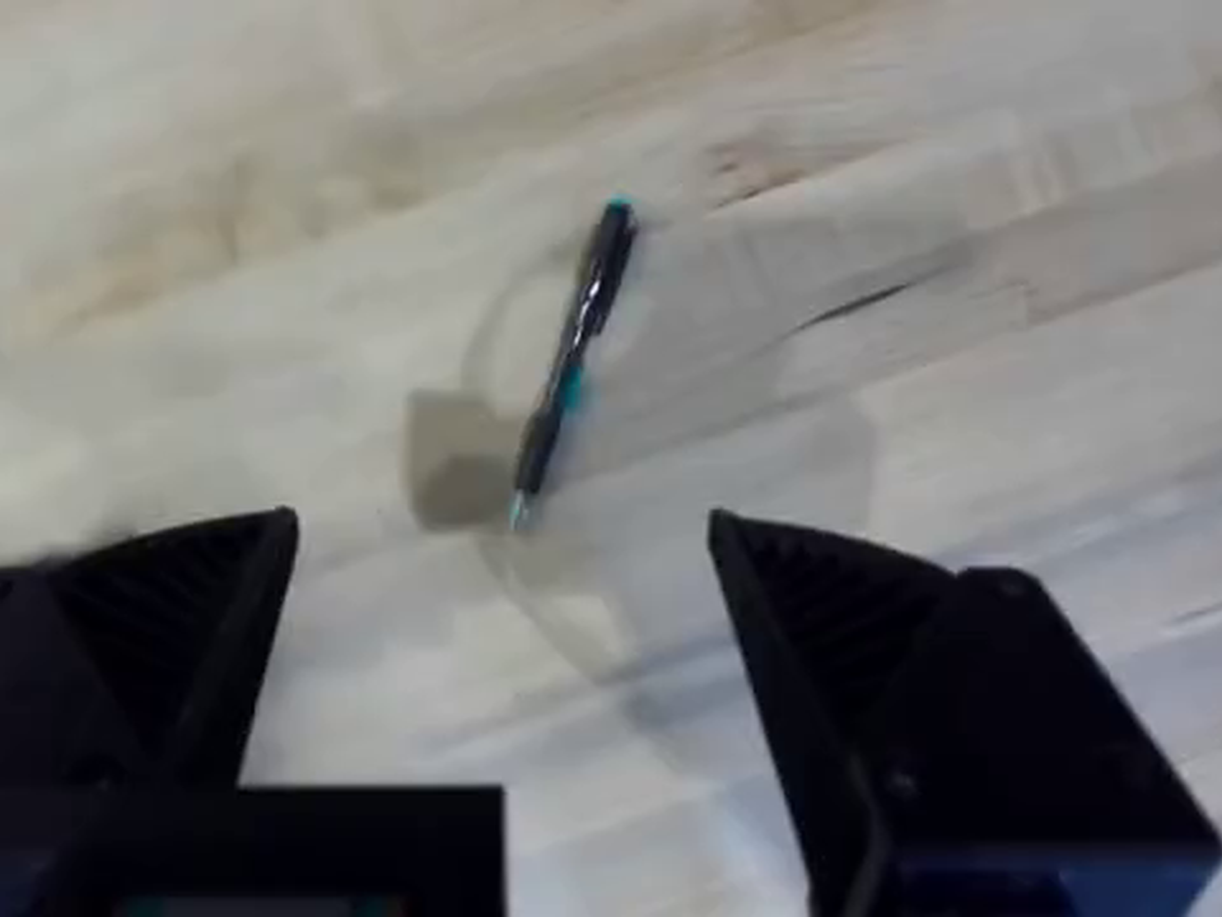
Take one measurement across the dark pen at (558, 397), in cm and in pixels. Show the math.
Actual size ≈ 14.4 cm
Endpoints: (516, 524), (625, 201)
Apparent size = √((625 - 516)² + (524 - 201)²) = 341 px
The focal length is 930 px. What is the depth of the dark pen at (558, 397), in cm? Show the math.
Distance from the camera = focal length · actual size / apparent size = 930 · 14.4 / 341 = 39.3 cm
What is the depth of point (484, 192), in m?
0.397
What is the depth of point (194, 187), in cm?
40.3
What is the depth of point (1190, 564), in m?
0.391
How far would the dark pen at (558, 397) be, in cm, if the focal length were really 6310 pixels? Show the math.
Distance from the camera = focal length · actual size / apparent size = 6310 · 14.4 / 341 = 266.5 cm
